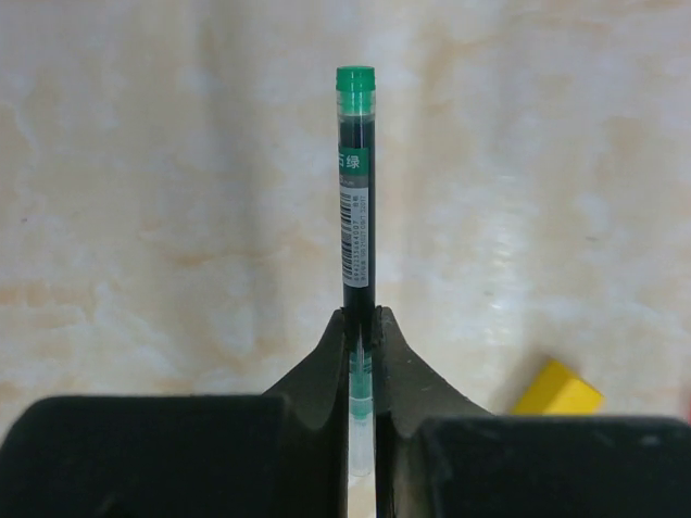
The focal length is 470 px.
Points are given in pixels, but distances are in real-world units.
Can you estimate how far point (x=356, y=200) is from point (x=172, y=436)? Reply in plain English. Just about 9.8 cm.
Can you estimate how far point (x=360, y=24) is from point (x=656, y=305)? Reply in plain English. Just about 22.5 cm.
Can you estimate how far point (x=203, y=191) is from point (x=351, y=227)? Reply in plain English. Just about 12.6 cm.
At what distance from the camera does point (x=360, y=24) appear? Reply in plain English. Depth: 21.8 cm.
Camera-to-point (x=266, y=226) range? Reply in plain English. Around 23.7 cm.
